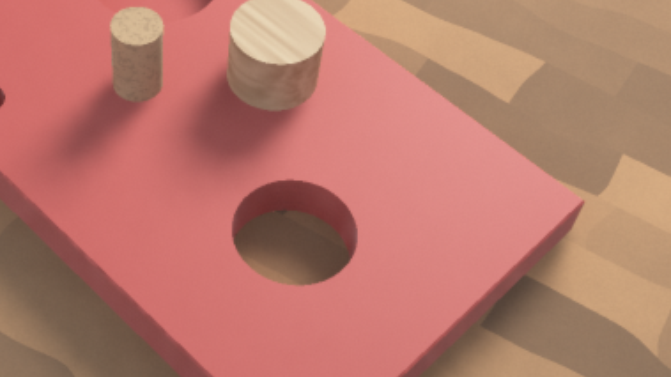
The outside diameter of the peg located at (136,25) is 11 mm.
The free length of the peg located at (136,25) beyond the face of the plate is 19 mm.
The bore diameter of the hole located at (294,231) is 26 mm.
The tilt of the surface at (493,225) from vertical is 90 deg.
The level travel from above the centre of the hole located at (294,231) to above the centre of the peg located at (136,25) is 53 mm.
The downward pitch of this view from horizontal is 53 deg.
